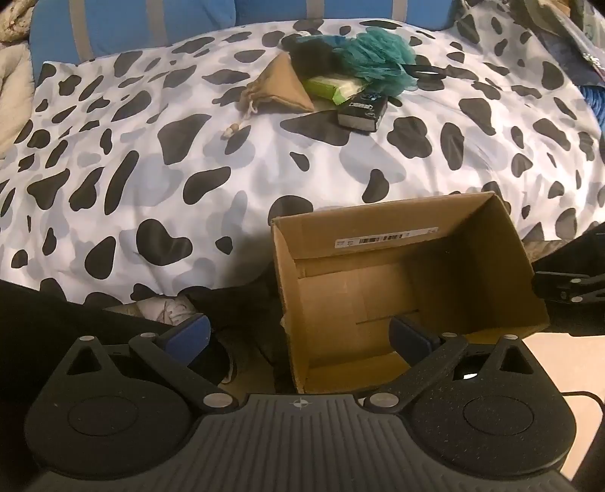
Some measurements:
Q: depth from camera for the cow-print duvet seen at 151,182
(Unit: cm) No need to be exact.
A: Maybe 31 centimeters.
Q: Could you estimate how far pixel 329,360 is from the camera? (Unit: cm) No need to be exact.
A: I'd estimate 36 centimeters.
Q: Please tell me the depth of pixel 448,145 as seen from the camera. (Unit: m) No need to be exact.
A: The camera is 0.33 meters from pixel 448,145.
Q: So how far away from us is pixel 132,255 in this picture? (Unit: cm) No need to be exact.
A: Approximately 31 centimeters.
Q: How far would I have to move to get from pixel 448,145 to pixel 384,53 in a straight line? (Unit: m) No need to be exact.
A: I get 0.16 meters.
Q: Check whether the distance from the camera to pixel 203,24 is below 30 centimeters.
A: No
